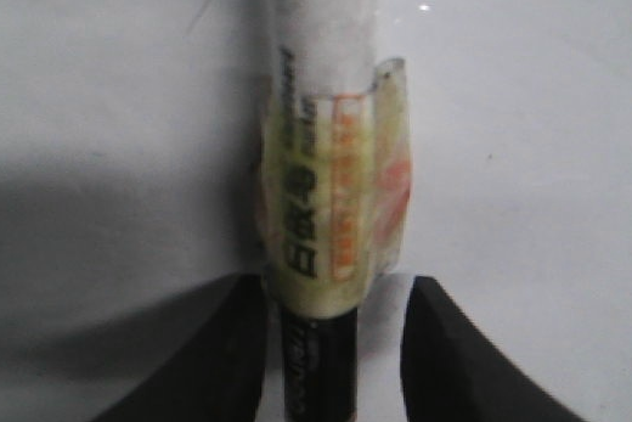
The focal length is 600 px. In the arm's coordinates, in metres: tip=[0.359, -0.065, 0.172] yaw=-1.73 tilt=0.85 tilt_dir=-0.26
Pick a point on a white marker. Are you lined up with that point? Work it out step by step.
White marker: pixel (319, 185)
Where the gripper would land if lowered vertically: (336, 318)
Offset right in the picture ≈ -0.008 m
Offset up in the picture ≈ 0.011 m
Picture right, in the arm's axes = (cos(yaw), sin(yaw)) = (cos(-1.73), sin(-1.73)) = (-0.159, -0.987)
Picture up, in the arm's axes = (-sin(yaw), cos(yaw)) = (0.987, -0.159)
Move = offset right × picture right + offset up × picture up = -0.008 × (-0.159, -0.987) + 0.011 × (0.987, -0.159) = (0.012, 0.006) m
Goal = tip + move = (0.359, -0.065) + (0.012, 0.006) = (0.371, -0.059) m
Distance to move = √(0.012² + 0.006²) = 0.013 m
Lined up (within 0.02 m)? 0.013 < 0.02, so yes
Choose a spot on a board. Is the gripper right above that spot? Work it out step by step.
Board: pixel (557, 125)
Where the gripper would land if lowered vertically: (336, 318)
Offset right in the picture ≈ 0.043 m
Offset up in the picture ≈ 0.036 m
Picture right, in the arm's axes = (cos(yaw), sin(yaw)) = (cos(-1.73), sin(-1.73)) = (-0.159, -0.987)
Picture up, in the arm's axes = (-sin(yaw), cos(yaw)) = (0.987, -0.159)
Move = offset right × picture right + offset up × picture up = 0.043 × (-0.159, -0.987) + 0.036 × (0.987, -0.159) = (0.029, -0.048) m
Goal = tip + move = (0.359, -0.065) + (0.029, -0.048) = (0.388, -0.113) m
Distance to move = √(0.029² + (-0.048)²) = 0.056 m
Lined up (within 0.02 m)? 0.056 ≥ 0.02, so no
